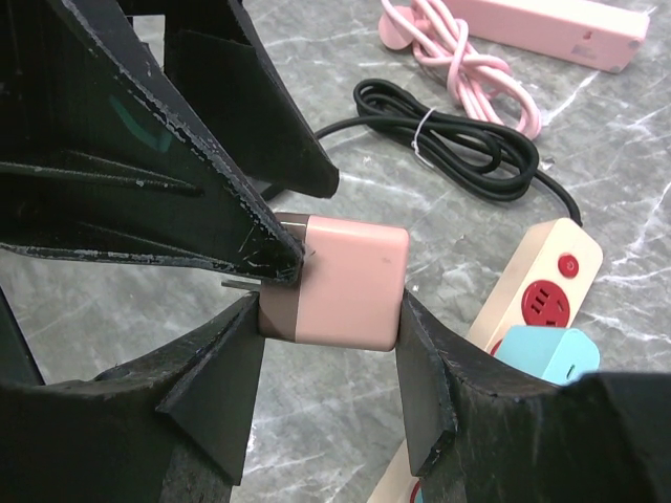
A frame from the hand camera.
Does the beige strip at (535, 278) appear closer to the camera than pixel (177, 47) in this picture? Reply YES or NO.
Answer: NO.
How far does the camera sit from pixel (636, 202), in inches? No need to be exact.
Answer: Pixel (636, 202) sits about 13 inches away.
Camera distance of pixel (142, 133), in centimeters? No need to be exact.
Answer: Approximately 10 centimeters.
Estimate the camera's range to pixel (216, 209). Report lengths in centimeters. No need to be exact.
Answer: 11 centimeters.
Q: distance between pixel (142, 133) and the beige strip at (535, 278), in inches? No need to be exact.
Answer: I'd say 10 inches.
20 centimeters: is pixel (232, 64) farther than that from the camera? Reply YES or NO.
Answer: NO.
